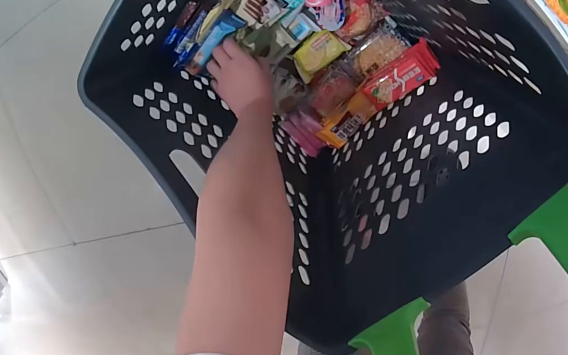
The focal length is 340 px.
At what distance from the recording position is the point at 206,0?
18.43 inches

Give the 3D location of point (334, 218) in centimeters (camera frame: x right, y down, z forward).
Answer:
(7.9, 6.3, 52.5)

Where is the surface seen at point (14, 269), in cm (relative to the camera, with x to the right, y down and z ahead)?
(-144.9, 42.6, 134.8)

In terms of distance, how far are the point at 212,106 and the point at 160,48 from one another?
0.133 metres

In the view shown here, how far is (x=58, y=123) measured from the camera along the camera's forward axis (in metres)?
0.916

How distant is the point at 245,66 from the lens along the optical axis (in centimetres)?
47.9

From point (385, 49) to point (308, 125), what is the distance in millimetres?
200

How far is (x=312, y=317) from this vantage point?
38.3 cm

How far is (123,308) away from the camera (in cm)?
132.3

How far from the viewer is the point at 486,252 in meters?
0.273

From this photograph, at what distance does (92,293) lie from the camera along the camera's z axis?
130.0 cm

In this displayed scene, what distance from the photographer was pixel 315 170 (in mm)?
634

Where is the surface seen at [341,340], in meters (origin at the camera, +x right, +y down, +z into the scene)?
(0.064, 0.188, 0.359)

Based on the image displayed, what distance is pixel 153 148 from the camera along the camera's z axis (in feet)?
1.252
